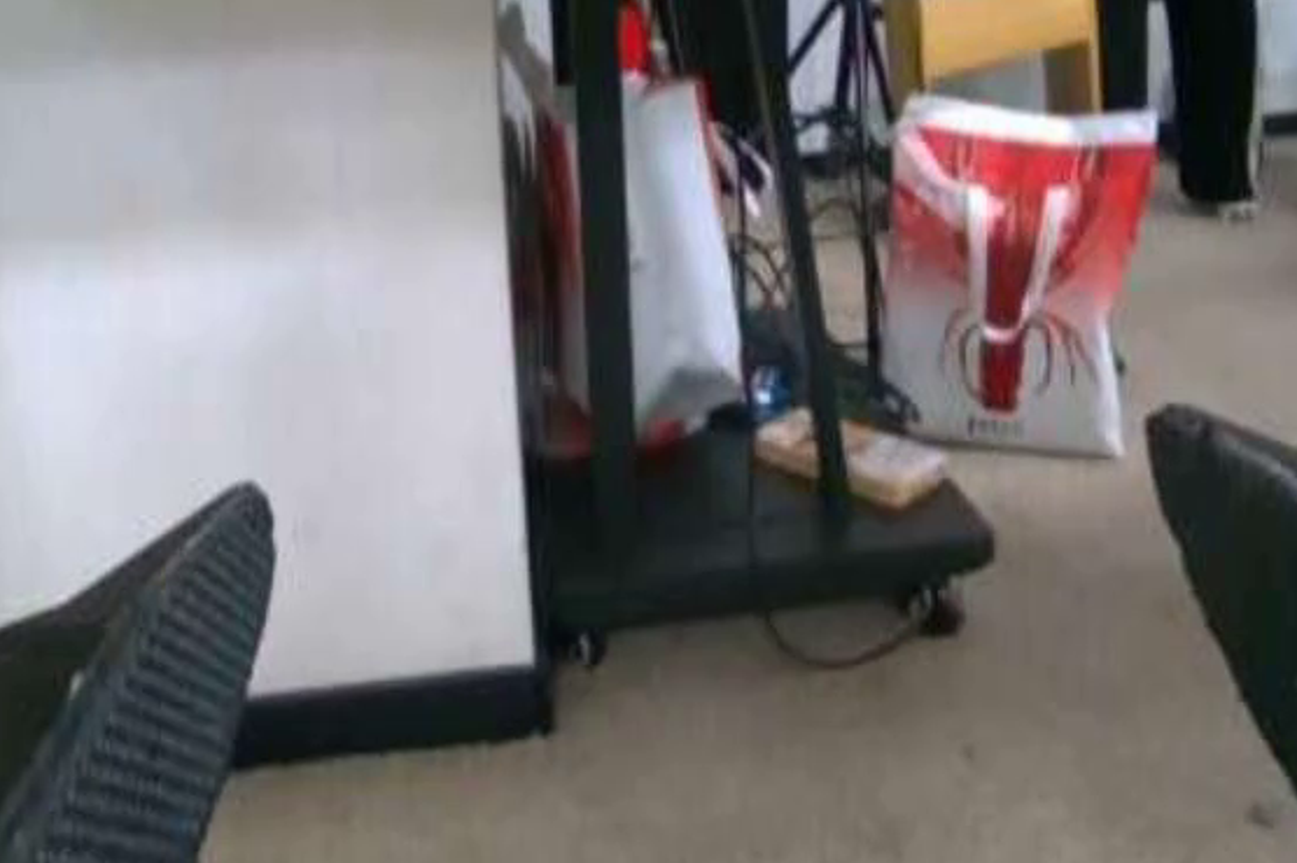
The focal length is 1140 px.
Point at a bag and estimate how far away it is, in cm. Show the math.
Position in the image: (1018, 206)
Endpoints: (890, 268), (1121, 283)
Apparent span = √((1121 − 890)² + (283 − 268)²) = 231 px
Real span ≈ 25.7 cm
Depth = focal length × real span ÷ apparent span = 1140 × 25.7 ÷ 231 = 126.8 cm
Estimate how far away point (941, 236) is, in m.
1.341
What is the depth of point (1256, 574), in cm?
10.4
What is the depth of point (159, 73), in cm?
80.6
